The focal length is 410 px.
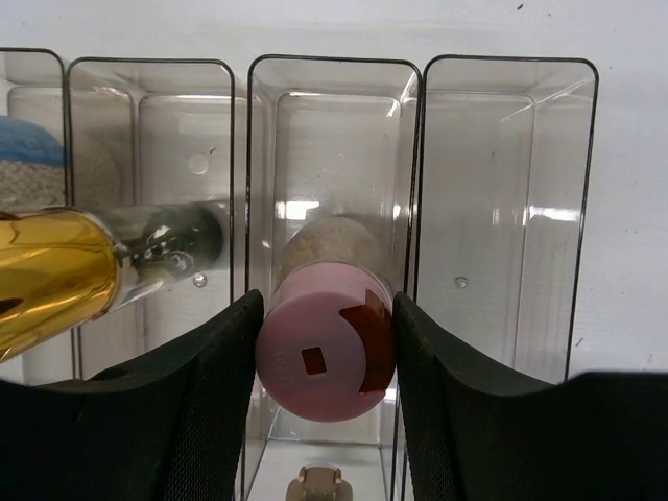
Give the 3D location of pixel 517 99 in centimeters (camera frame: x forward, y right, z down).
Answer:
(23.9, 10.2, -8.7)

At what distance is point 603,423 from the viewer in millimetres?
33

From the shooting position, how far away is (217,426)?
9.9 cm

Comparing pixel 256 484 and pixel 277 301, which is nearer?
pixel 277 301

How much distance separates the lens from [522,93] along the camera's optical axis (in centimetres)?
23.9

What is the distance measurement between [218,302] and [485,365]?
0.204 metres

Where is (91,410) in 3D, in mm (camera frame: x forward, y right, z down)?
(51, -32, 21)

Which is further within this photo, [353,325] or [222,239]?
[222,239]

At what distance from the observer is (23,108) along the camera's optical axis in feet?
0.797

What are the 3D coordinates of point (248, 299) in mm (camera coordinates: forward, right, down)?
(137, -31, 17)

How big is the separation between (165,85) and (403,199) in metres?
0.157

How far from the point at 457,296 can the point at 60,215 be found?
0.208 metres

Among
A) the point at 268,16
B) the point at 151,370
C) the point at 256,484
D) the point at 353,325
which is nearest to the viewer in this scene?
the point at 151,370

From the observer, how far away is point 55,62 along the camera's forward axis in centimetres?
23.8

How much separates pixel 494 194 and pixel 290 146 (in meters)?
0.125

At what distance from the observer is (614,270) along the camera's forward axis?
0.251 m

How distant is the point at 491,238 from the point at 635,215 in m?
0.088

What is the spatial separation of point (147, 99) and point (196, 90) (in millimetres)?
30

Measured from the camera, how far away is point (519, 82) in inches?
9.35

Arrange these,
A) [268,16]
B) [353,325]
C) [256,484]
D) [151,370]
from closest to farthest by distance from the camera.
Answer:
[151,370] < [353,325] < [268,16] < [256,484]

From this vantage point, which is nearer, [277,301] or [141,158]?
[277,301]

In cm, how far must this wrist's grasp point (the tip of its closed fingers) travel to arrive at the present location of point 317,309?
2.3

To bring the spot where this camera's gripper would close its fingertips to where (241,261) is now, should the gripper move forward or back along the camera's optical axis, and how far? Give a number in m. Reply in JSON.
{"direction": "forward", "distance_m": 0.104}

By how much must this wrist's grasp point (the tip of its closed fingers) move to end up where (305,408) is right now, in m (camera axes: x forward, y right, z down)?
(-0.018, -0.006, 0.033)

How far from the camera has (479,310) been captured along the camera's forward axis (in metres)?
0.255

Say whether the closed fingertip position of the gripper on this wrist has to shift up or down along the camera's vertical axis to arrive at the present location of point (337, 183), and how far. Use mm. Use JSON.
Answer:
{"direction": "up", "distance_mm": 58}

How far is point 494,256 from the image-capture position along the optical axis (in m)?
0.251
